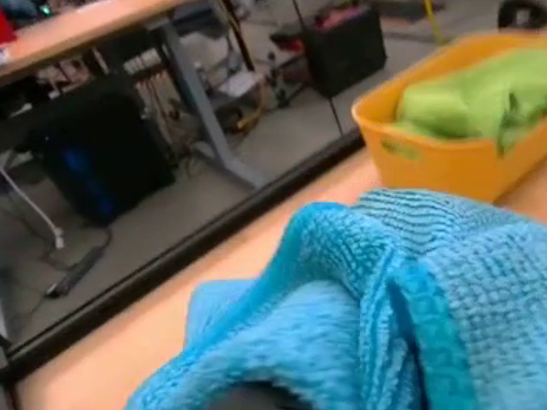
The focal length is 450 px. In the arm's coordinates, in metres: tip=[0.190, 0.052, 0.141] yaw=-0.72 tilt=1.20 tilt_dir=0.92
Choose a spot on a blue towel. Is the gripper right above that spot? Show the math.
Blue towel: pixel (413, 316)
Where the gripper would land: (383, 324)
Offset right in the picture ≈ 0.007 m
Offset up in the picture ≈ -0.025 m
Picture right, in the arm's axes = (cos(yaw), sin(yaw)) = (cos(-0.72), sin(-0.72)) = (0.752, -0.659)
Picture up, in the arm's axes = (-sin(yaw), cos(yaw)) = (0.659, 0.752)
Move = offset right · picture right + offset up · picture up = 0.007 · (0.752, -0.659) + (-0.025) · (0.659, 0.752) = (-0.011, -0.023) m
New position = tip + move = (0.190, 0.052) + (-0.011, -0.023) = (0.179, 0.029) m
Length of the move = √((-0.011)² + (-0.023)²) = 0.025 m
Lined up (within 0.02 m)? 0.025 ≥ 0.02, so no
